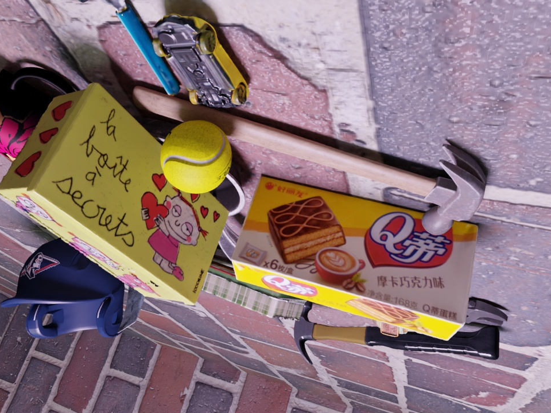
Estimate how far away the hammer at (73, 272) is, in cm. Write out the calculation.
Opposite edges: (26, 259), (127, 327)
True span across the view ≈ 17.1 cm
Span in pixels = √((127 - 26)² + (327 - 259)²) = 122 px
Focal length ≈ 530 px
Distance = focal length × true span / span in pixels = 530 × 17.1 / 122 = 74.3 cm
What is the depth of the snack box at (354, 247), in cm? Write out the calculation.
Opposite edges: (239, 233), (470, 288)
True span across the view ≈ 25.1 cm
Span in pixels = √((470 - 239)² + (288 - 233)²) = 237 px
Distance = focal length × true span / span in pixels = 530 × 25.1 / 237 = 56.1 cm
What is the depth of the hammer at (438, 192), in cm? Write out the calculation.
Opposite edges: (143, 87), (456, 221)
True span across the view ≈ 31.6 cm
Span in pixels = √((456 - 143)² + (221 - 87)²) = 340 px
Distance = focal length × true span / span in pixels = 530 × 31.6 / 340 = 49.3 cm
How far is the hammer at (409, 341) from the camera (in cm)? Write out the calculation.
Opposite edges: (294, 332), (499, 328)
True span across the view ≈ 33.4 cm
Span in pixels = √((499 - 294)² + (332 - 328)²) = 205 px
Distance = focal length × true span / span in pixels = 530 × 33.4 / 205 = 86.4 cm
